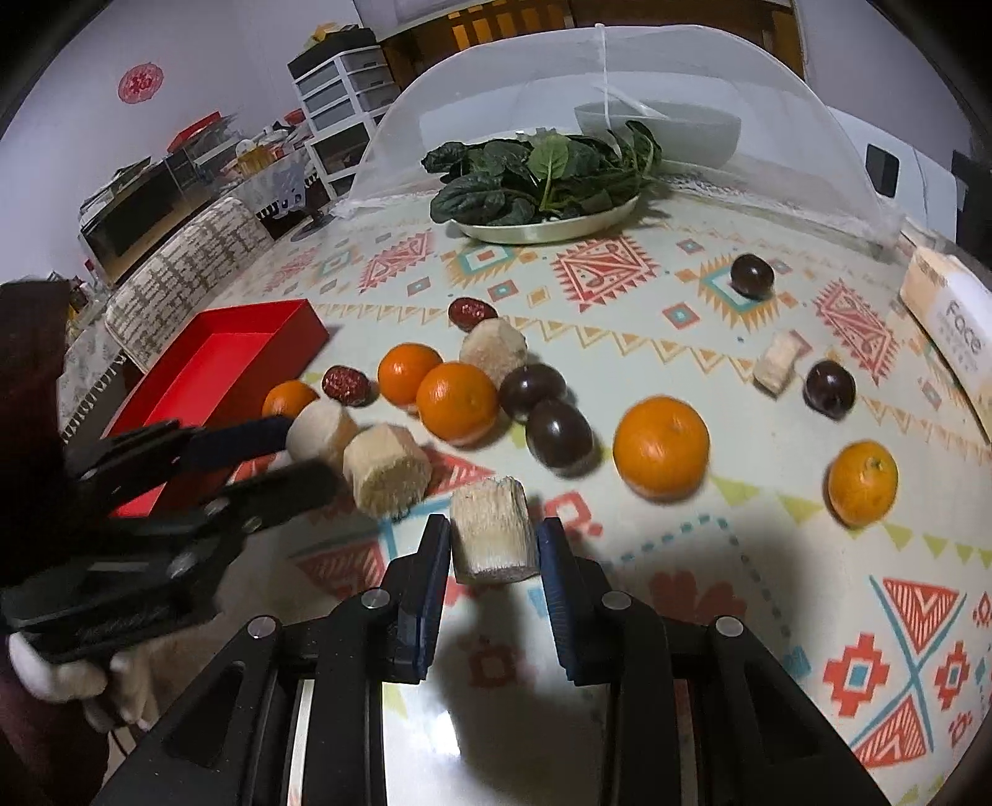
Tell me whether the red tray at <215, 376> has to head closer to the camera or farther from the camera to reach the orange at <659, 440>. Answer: Closer.
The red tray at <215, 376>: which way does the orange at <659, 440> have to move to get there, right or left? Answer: Left.
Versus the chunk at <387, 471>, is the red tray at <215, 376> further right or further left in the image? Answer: Left.
